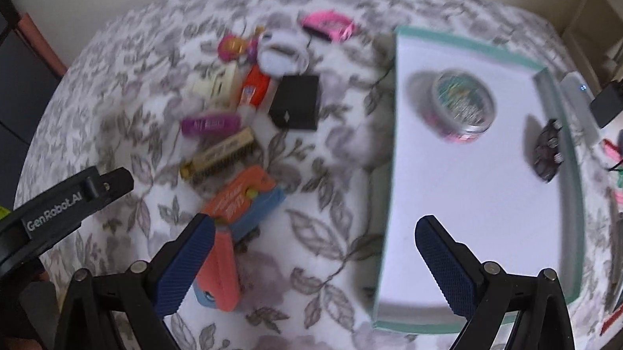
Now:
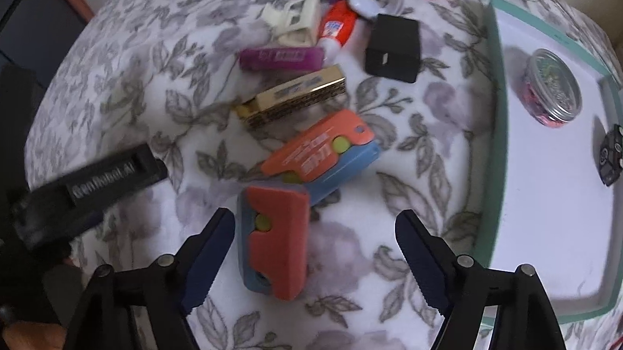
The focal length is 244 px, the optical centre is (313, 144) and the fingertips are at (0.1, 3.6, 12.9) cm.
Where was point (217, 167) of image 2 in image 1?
[173, 216]
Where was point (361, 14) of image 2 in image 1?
[271, 75]
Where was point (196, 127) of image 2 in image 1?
[156, 185]
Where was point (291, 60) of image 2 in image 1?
[215, 127]
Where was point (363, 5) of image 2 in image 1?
[272, 67]
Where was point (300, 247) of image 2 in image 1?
[230, 272]
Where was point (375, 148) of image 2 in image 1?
[278, 192]
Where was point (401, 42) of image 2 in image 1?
[300, 98]
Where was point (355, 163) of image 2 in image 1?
[265, 206]
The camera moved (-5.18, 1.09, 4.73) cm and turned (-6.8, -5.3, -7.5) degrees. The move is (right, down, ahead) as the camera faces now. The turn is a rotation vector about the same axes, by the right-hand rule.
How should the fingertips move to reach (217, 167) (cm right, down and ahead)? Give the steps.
Match in image 1: (173, 216)
Lens distortion: too large to triangulate
Estimated depth ≈ 17.6 cm
Right of the camera ≈ -7.3 cm
Down from the camera ≈ 1.7 cm
Offset = (right, down, depth) - fingertips = (-7.3, 1.7, 17.6) - (0.1, 3.6, 12.9) = (-7.4, -1.9, 4.7) cm
If I closed now, would that point be between the fingertips? no
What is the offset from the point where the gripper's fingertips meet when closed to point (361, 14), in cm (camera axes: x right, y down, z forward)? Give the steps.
Match in image 1: (271, 75)
Lens distortion: too large to triangulate
Estimated depth ≈ 19.1 cm
Right of the camera ≈ 4.3 cm
Down from the camera ≈ -11.6 cm
Offset = (right, down, depth) - fingertips = (4.3, -11.6, 19.1) - (0.1, 3.6, 12.9) = (4.2, -15.2, 6.2) cm
If I closed now, would that point be between the fingertips? no
